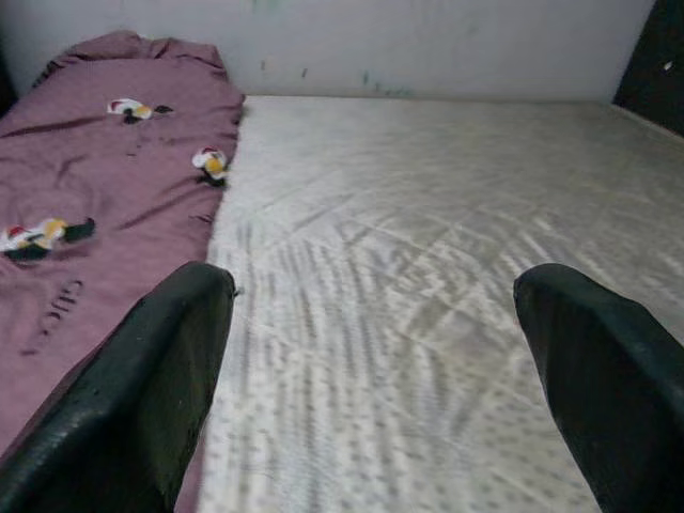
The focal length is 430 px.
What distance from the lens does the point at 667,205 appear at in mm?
890

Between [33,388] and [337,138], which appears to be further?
[337,138]

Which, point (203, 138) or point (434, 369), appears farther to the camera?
point (203, 138)

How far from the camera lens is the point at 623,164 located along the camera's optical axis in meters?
1.055

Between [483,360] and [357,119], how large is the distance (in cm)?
82.5

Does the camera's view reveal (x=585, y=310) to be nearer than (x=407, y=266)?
Yes

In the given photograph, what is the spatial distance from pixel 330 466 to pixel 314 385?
9.1 centimetres

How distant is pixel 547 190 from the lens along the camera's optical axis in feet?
2.960

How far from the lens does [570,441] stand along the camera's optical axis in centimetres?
8.5

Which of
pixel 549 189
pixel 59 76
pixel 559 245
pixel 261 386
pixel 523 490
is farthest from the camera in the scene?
pixel 59 76

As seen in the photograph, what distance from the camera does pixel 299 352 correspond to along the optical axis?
20.16 inches

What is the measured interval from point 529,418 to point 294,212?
0.482 m

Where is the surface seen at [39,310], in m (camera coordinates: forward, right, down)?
(0.503, -0.349, 0.065)

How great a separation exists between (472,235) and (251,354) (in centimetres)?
42.7

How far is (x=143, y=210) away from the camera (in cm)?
69.2

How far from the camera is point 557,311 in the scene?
0.087 meters

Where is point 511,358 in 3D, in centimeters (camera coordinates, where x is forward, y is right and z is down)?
(52.4, 20.1, 12.6)

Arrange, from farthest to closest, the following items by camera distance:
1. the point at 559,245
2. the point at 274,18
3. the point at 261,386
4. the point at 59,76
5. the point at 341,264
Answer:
the point at 274,18 → the point at 59,76 → the point at 559,245 → the point at 341,264 → the point at 261,386

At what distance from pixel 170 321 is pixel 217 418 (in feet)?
1.348

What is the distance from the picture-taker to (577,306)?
0.080 meters

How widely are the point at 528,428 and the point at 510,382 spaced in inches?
2.24

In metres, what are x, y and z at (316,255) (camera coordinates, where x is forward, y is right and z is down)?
(0.664, -0.040, 0.004)

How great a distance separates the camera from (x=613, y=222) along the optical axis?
814 millimetres
